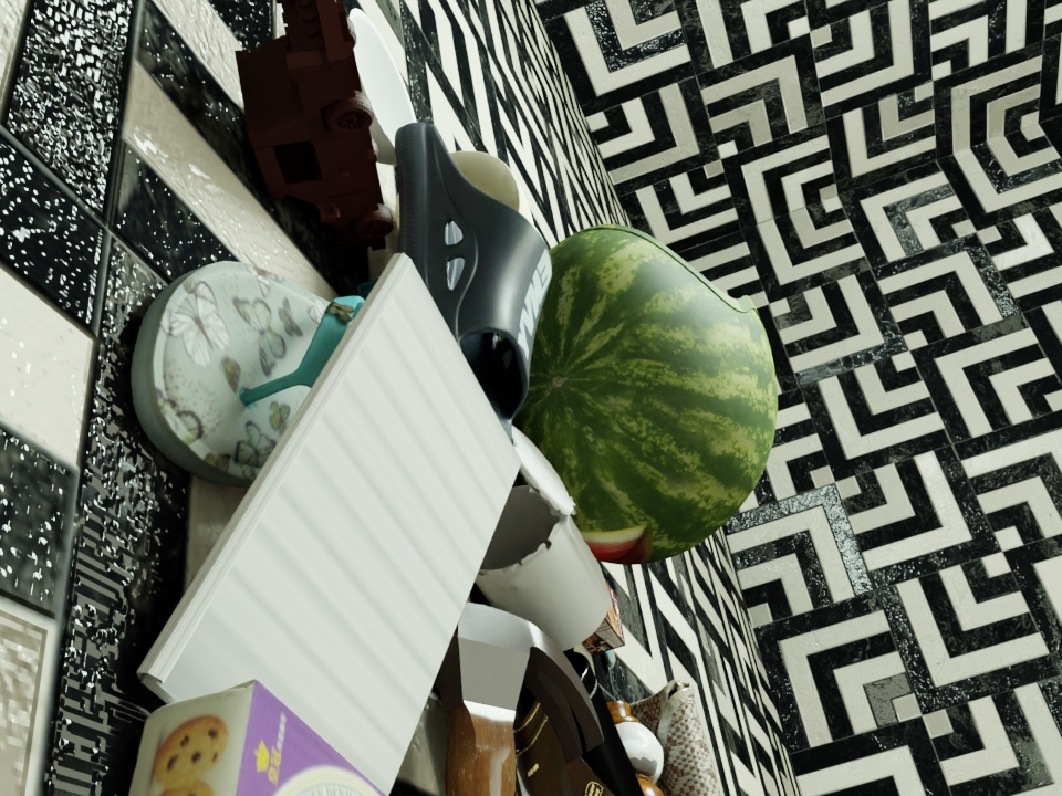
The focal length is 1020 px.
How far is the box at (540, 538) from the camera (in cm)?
65.9
